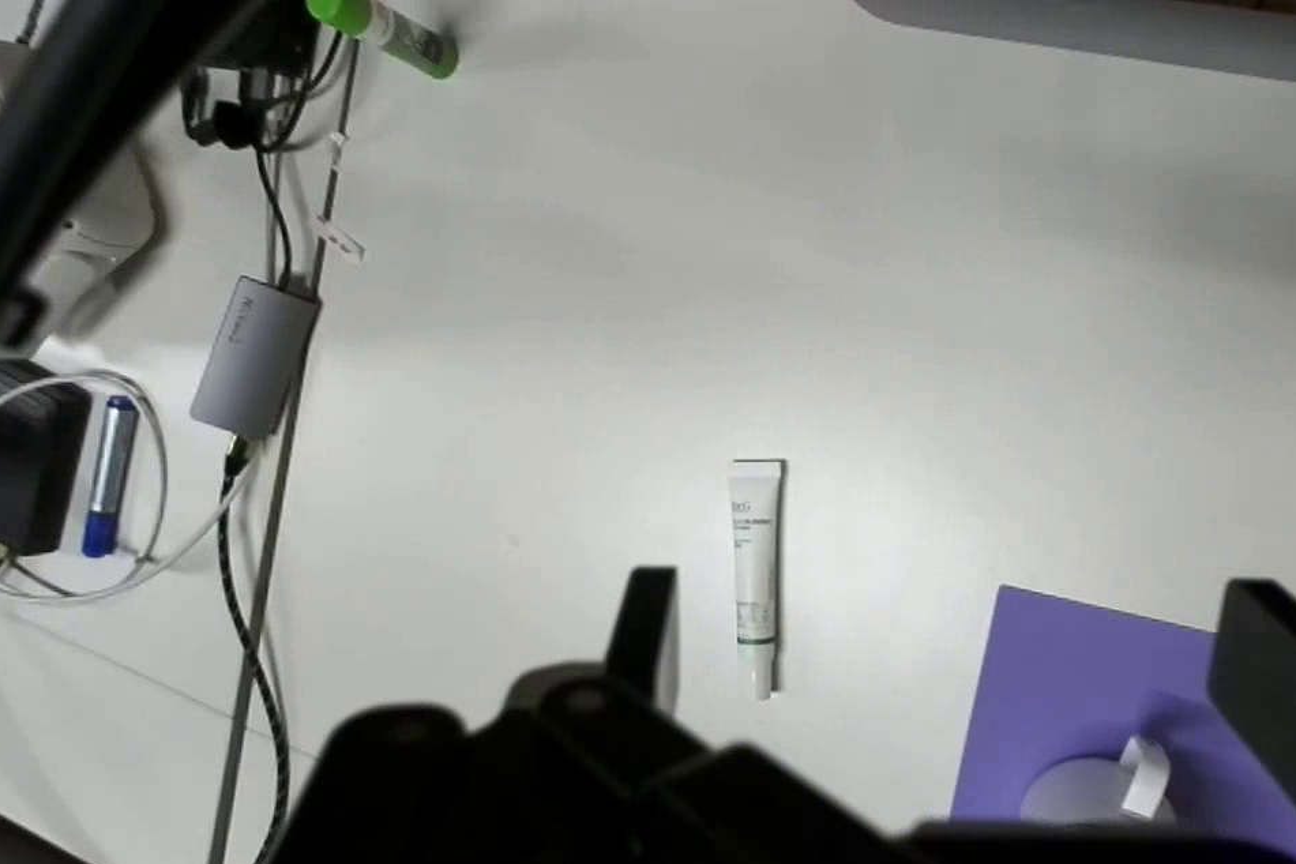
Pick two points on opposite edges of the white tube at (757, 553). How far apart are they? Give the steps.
True size ~ 14.3 cm
Edges: (757, 459), (757, 698)
Apparent size = 698 - 459 = 239 px
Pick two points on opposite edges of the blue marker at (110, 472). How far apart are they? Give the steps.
True size ~ 12.5 cm
Edges: (96, 557), (124, 397)
Apparent size = sqrt((124 - 96)**2 + (557 - 397)**2) = 162 px
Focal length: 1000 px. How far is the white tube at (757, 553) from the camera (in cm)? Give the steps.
Depth = focal length * true size / apparent size = 1000 * 14.3 / 239 = 59.8 cm
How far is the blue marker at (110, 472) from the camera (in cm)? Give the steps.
Depth = focal length * true size / apparent size = 1000 * 12.5 / 162 = 77.2 cm
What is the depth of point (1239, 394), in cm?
51.7
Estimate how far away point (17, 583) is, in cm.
81.4
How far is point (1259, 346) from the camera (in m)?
0.512
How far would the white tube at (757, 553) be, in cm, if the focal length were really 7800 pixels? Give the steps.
Depth = focal length * true size / apparent size = 7800 * 14.3 / 239 = 466.7 cm
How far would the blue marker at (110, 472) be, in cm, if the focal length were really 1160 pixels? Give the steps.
Depth = focal length * true size / apparent size = 1160 * 12.5 / 162 = 89.5 cm
